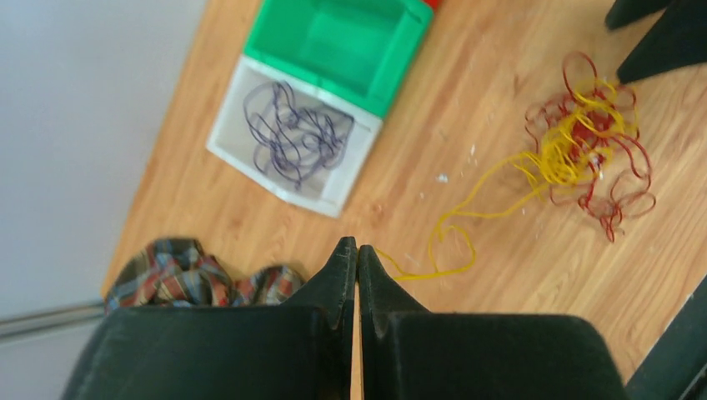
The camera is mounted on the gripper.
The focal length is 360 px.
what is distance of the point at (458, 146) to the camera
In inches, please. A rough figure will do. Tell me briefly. Roughly 15 inches.
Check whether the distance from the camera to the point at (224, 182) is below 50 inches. yep
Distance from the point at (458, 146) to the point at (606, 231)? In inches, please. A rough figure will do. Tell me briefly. ~6 inches
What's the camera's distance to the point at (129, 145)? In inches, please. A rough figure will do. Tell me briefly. Depth: 23 inches.
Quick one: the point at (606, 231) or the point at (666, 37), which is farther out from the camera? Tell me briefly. It would be the point at (606, 231).
